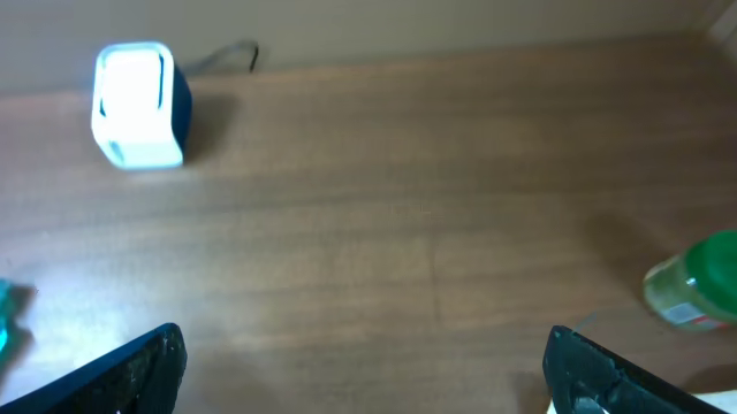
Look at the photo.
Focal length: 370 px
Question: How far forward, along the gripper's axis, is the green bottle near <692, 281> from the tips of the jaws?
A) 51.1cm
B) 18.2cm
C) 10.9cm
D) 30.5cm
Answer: B

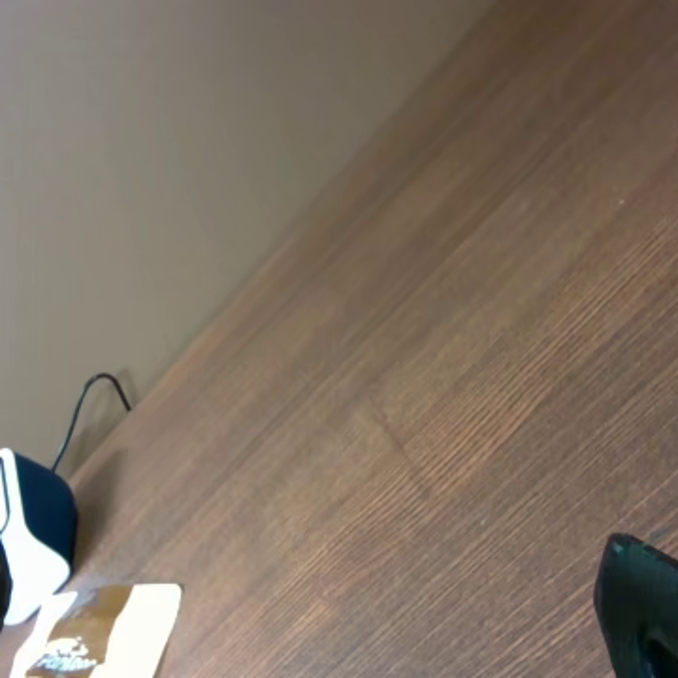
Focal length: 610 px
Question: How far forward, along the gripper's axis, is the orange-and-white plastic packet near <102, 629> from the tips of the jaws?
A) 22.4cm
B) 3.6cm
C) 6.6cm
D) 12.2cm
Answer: A

